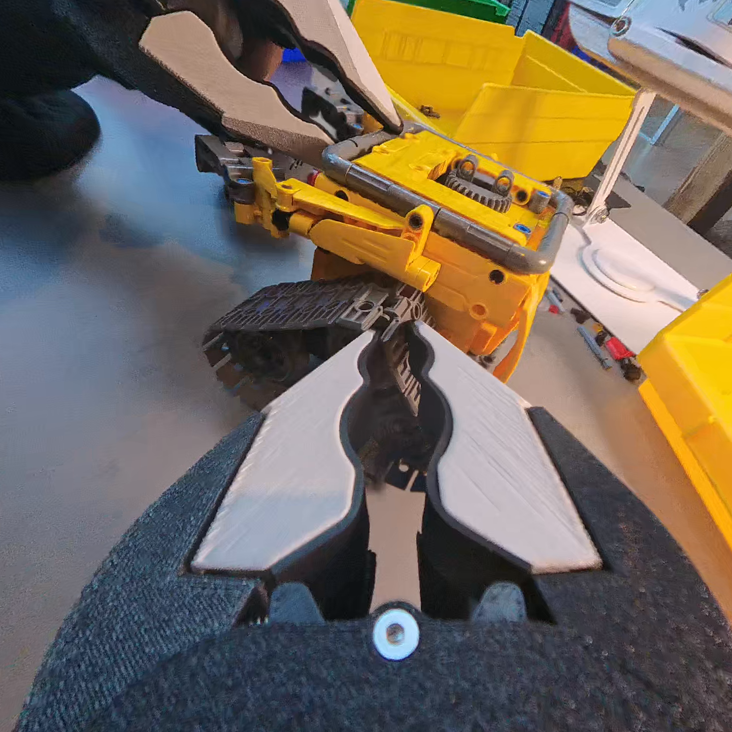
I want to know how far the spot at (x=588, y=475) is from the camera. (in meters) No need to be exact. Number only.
0.08
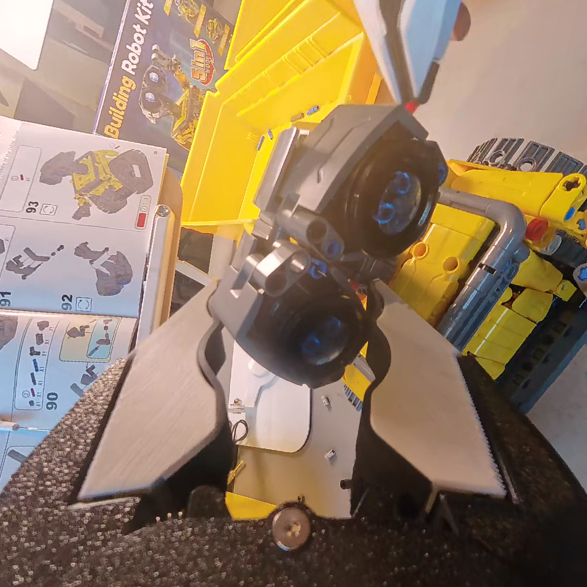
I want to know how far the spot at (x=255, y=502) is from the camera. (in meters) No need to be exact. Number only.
0.33
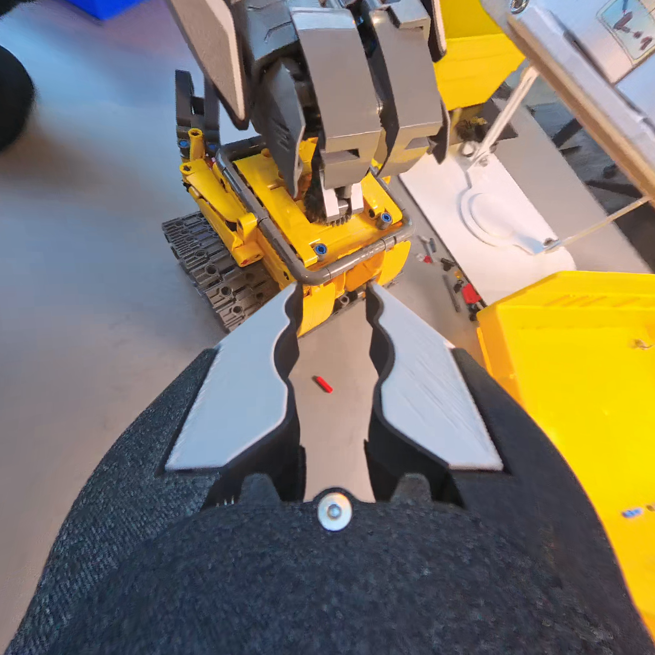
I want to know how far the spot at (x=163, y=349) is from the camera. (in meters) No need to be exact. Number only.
0.23
